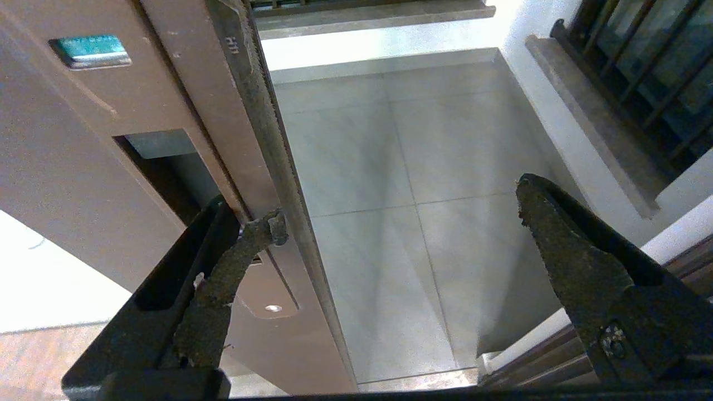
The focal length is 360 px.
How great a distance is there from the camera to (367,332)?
1122mm

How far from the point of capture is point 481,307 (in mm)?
1142

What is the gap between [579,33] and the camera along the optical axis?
49.61 inches

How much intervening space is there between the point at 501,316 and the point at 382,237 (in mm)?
457

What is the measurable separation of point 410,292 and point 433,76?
0.963 m

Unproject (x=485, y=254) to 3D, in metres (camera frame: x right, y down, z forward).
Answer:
(0.430, 0.180, 1.217)

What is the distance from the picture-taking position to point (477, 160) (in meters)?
1.382

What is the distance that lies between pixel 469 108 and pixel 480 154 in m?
0.228

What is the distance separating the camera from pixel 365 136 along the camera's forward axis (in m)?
1.457

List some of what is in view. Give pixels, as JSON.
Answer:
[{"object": "barred window", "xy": [634, 72]}, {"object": "glass balcony door", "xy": [184, 111]}]

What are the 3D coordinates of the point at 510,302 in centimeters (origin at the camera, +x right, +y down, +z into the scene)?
(48.6, 32.6, 114.3)

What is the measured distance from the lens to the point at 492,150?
139.9cm

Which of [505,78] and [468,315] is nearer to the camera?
[468,315]

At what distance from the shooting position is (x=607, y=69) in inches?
45.83

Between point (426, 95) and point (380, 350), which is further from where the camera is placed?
point (426, 95)

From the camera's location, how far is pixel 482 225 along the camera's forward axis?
4.151 feet

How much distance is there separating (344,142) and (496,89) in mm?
700
